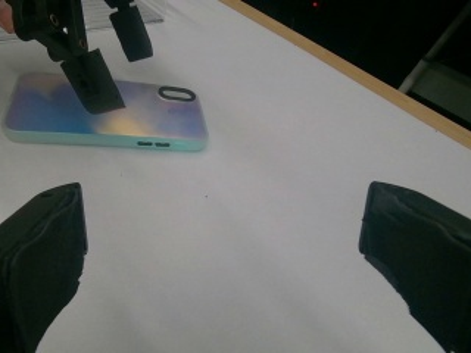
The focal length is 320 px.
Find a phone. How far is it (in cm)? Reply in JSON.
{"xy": [158, 122], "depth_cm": 25.3}
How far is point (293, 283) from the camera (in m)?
0.190
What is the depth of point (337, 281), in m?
0.196
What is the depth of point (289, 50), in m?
0.414
